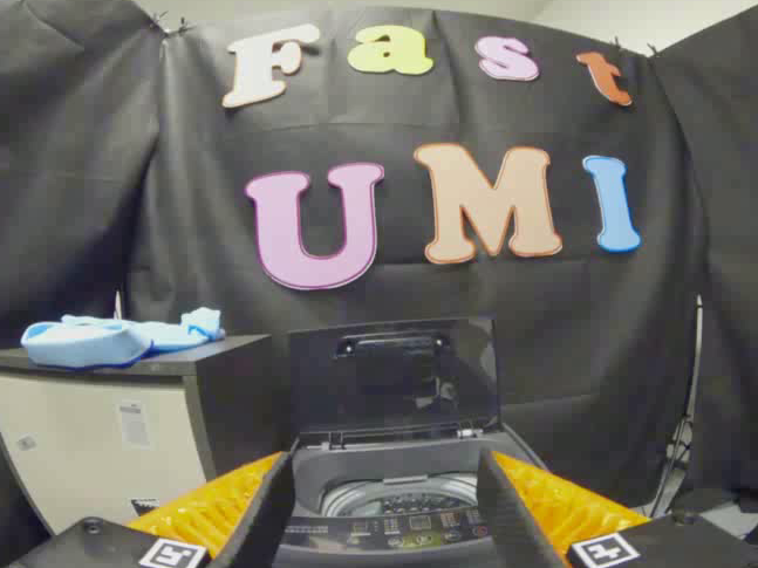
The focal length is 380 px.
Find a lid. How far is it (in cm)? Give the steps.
Position in the image: (391, 381)
Edge pixels: (291, 387), (496, 375)
Apparent span = √((496 − 291)² + (387 − 375)²) = 205 px
Real span ≈ 33.3 cm
Depth = focal length × real span ÷ apparent span = 380 × 33.3 ÷ 205 = 61.7 cm
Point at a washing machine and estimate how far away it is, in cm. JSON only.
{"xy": [376, 533], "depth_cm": 33.2}
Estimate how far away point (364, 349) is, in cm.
59.1
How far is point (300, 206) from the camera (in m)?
0.771
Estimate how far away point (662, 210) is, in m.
0.826
